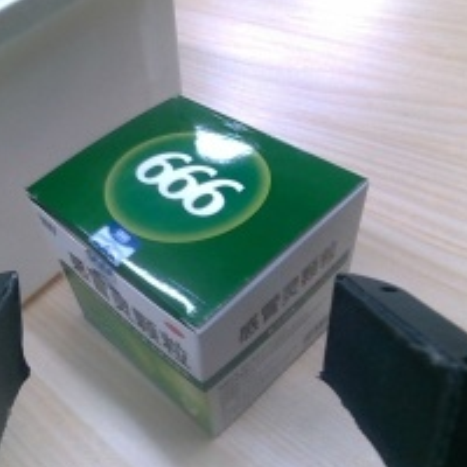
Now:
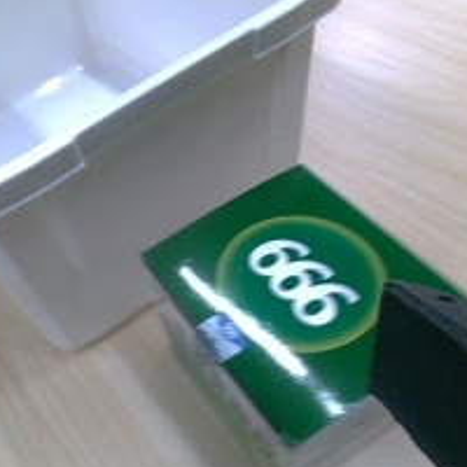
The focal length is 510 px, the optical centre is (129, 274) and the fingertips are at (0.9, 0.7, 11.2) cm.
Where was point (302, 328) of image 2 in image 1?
[194, 219]
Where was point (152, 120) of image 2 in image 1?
[16, 41]
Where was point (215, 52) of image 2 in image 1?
out of view
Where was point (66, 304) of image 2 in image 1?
out of view
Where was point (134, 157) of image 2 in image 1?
[5, 87]
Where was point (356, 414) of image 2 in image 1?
[261, 285]
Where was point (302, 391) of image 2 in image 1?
[201, 272]
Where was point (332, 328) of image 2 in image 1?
[222, 215]
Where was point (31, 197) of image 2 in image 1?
out of view
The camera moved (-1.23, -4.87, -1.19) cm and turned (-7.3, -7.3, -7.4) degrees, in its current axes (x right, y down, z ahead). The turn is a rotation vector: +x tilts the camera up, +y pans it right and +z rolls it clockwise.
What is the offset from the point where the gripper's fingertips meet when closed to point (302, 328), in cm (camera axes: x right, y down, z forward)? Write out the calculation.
In image 1: (194, 219)
Lens distortion: small
With the camera's turn undone = (194, 219) rotated by (7.3, 7.3, 7.4) degrees = (275, 163)
Disparity in y = 163 - 328 = -165 px
Pixels from centre = 163 - 274 = -111 px
Depth = (focal length × move down - pixels from centre × move ahead) / disparity = (510 × (-4.87) - (-111) × (-1.19)) / (-165) = (-2483.7 - 132.09) / (-165) = -2615.79 / (-165) = 15.9 cm
Right of the camera = (x - centre x) × depth / focal length = (302 - 129) × 15.9 / 510 = 5.4 cm
Down from the camera = (y - centre y) × depth / focal length = (328 - 274) × 15.9 / 510 = 1.7 cm
From the fingertips = (right, down, depth) - fingertips = (5.4, 1.7, 15.9) - (0.9, 0.7, 11.2) = (4.5, 1.0, 4.7) cm
Between the fingers? no
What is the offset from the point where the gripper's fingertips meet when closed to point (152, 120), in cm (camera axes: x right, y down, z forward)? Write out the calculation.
In image 1: (16, 41)
Lens distortion: small
With the camera's turn undone = (16, 41) rotated by (7.3, 7.3, 7.4) degrees = (114, -47)
Disparity in y = -47 - 120 = -167 px
Pixels from centre = -47 - 274 = -321 px
Depth = (focal length × move down - pixels from centre × move ahead) / disparity = (510 × (-4.87) - (-321) × (-1.19)) / (-167) = (-2483.7 - 381.99) / (-167) = -2865.69 / (-167) = 17.2 cm
Right of the camera = (x - centre x) × depth / focal length = (152 - 129) × 17.2 / 510 = 0.8 cm
Down from the camera = (y - centre y) × depth / focal length = (120 - 274) × 17.2 / 510 = -5.2 cm
From the fingertips = (right, down, depth) - fingertips = (0.8, -5.2, 17.2) - (0.9, 0.7, 11.2) = (-0.1, -5.9, 6.0) cm
Between the fingers? no
